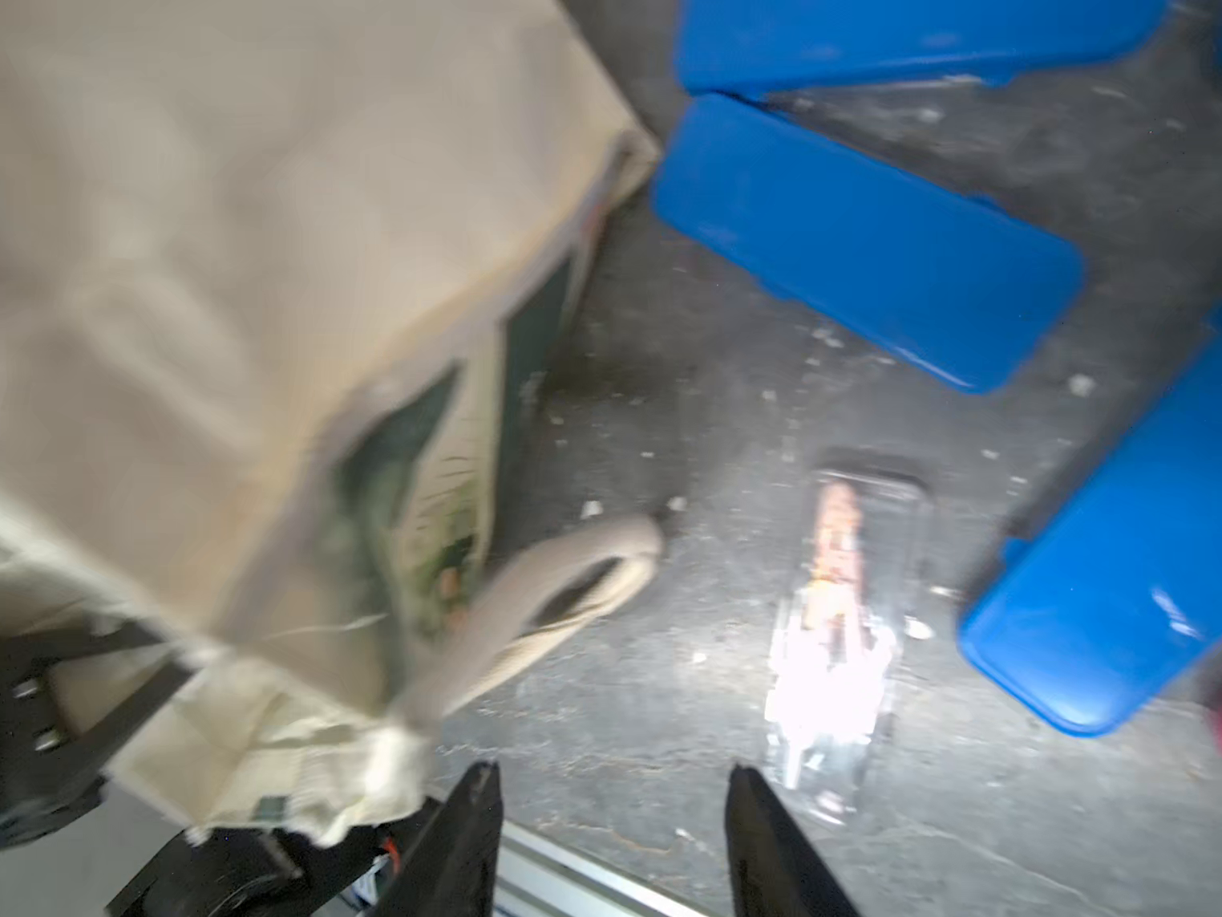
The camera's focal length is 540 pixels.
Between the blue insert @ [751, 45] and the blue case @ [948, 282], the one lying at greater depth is the blue insert.
